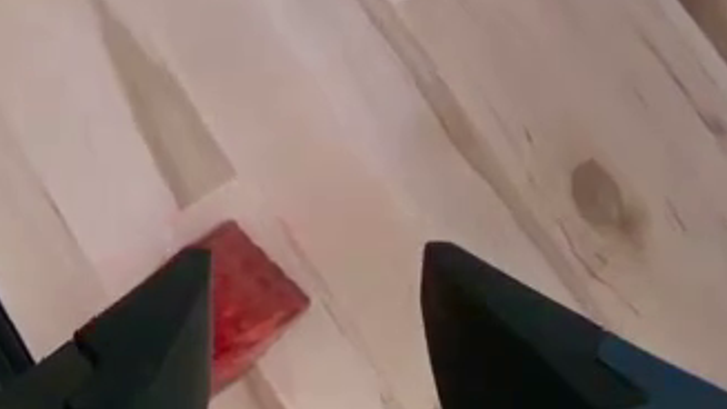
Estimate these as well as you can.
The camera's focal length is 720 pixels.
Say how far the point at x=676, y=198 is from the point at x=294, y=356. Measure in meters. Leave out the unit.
0.164

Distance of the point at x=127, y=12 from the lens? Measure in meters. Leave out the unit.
0.311

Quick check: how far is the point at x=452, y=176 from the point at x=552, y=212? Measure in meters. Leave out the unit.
0.041

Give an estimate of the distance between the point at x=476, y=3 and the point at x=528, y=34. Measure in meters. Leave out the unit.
0.024

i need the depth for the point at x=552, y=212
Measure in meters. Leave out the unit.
0.299

